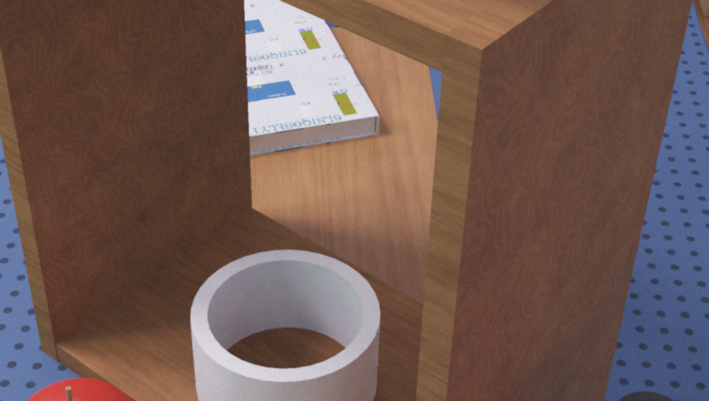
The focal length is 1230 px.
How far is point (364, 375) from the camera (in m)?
0.590
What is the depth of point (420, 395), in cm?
45.5
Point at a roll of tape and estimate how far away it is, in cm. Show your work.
Location: (285, 303)
Opposite edges: (191, 325), (379, 325)
Apparent size = 379 - 191 = 188 px
True size ≈ 9.0 cm
Depth = focal length · true size / apparent size = 1230 · 9.0 / 188 = 58.9 cm
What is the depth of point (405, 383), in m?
0.628
